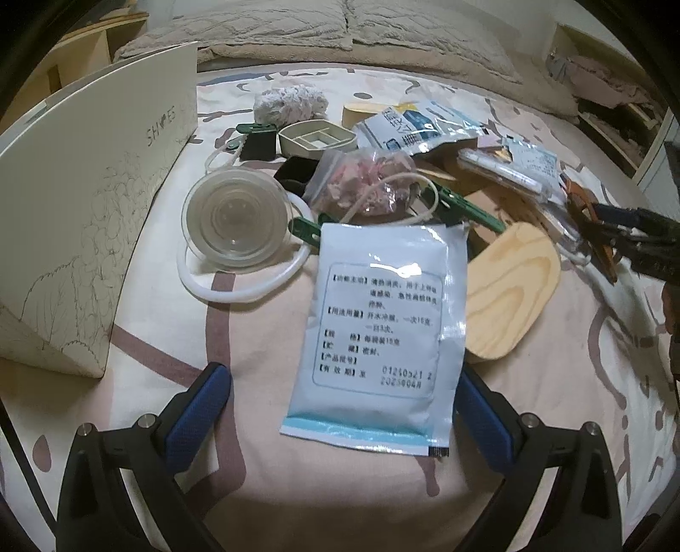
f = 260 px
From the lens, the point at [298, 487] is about 3.0 inches away.
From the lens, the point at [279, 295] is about 4.8 inches away.
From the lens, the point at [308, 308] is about 4.7 inches away.
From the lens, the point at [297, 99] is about 7.8 inches away.
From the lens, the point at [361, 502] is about 3.0 inches away.
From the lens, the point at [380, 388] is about 3.6 inches away.
